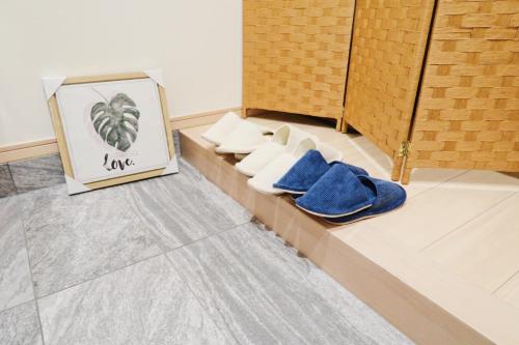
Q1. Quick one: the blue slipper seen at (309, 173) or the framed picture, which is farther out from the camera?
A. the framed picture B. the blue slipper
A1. A. the framed picture

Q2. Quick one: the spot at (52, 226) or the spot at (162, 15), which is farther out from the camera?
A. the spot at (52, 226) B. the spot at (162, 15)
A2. B. the spot at (162, 15)

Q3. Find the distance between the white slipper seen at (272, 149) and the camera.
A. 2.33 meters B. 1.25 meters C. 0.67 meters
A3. B. 1.25 meters

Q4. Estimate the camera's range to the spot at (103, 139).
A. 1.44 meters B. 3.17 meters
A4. A. 1.44 meters

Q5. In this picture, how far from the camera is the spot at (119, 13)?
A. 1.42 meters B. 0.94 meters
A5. A. 1.42 meters

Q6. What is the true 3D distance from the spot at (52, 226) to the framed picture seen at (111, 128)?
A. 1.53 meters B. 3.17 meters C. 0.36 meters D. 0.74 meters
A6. C. 0.36 meters

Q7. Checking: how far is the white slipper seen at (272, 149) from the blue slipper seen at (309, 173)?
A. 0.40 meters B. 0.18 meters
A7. B. 0.18 meters

